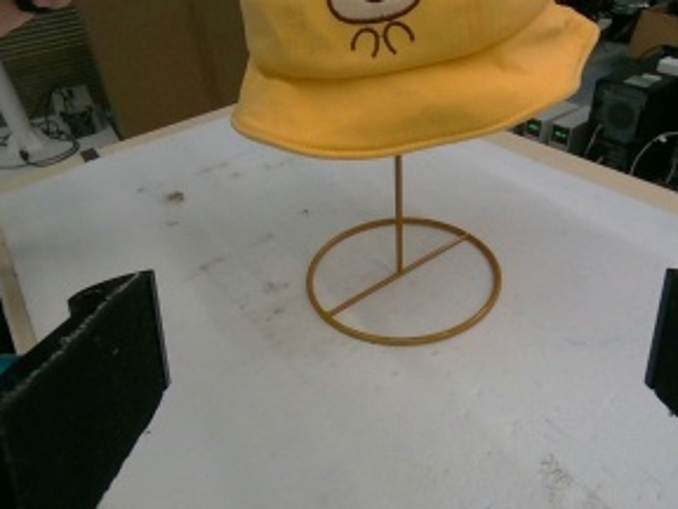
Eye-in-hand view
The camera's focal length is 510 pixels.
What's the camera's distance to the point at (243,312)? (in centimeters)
Maybe 41.0cm.
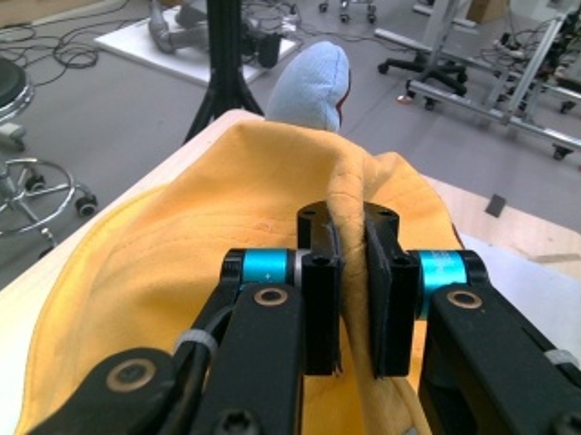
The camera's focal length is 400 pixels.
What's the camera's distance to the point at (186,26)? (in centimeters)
Maybe 206.8cm.
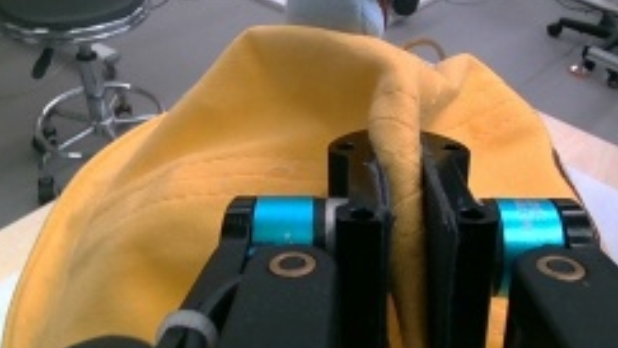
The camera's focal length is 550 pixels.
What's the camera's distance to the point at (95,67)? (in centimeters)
Maybe 133.1cm.
